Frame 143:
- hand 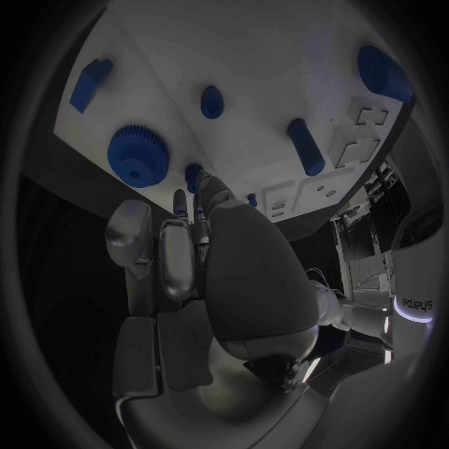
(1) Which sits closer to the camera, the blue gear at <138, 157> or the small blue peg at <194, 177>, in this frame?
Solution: the blue gear
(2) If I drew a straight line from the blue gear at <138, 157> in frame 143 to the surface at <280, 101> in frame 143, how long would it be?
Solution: approx. 4.6 inches
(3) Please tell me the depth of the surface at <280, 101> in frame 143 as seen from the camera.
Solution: approx. 2.6 inches
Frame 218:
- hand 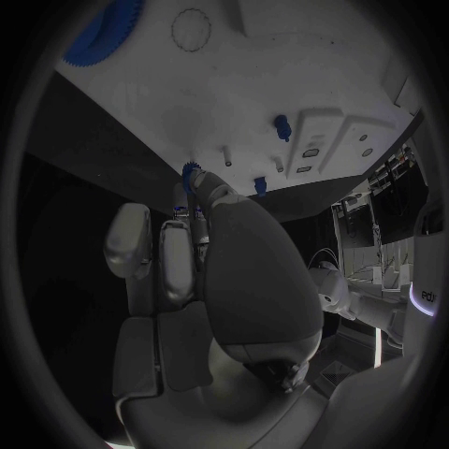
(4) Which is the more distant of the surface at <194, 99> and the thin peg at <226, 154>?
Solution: the thin peg at <226, 154>
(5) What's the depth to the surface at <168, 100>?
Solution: approx. 3.1 inches
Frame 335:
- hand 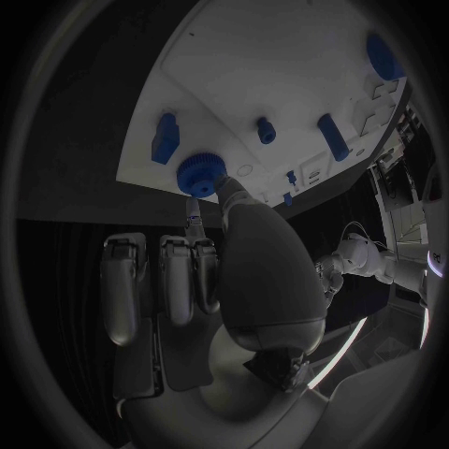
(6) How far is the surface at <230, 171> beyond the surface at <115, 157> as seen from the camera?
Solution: approx. 2.8 inches
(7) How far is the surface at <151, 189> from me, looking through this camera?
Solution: approx. 6.2 inches
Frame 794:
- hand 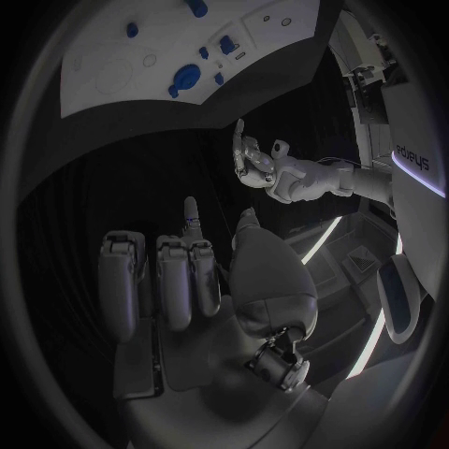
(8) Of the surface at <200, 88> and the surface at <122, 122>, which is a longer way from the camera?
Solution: the surface at <200, 88>
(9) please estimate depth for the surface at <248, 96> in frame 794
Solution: approx. 17.2 inches
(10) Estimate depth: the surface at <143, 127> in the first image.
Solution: approx. 3.2 inches
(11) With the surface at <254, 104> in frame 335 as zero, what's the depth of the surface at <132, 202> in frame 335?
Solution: approx. 3.8 inches
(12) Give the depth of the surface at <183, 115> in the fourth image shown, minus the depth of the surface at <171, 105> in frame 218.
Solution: 11.5 inches
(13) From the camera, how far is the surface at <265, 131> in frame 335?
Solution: approx. 3.2 inches
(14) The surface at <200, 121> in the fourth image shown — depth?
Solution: approx. 19.5 inches
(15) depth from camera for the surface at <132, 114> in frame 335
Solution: approx. 2.8 inches
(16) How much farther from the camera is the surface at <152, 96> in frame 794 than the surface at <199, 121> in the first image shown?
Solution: 4.8 inches
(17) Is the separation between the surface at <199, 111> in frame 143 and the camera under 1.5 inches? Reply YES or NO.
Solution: NO
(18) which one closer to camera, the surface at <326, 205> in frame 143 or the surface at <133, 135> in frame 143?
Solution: the surface at <133, 135> in frame 143
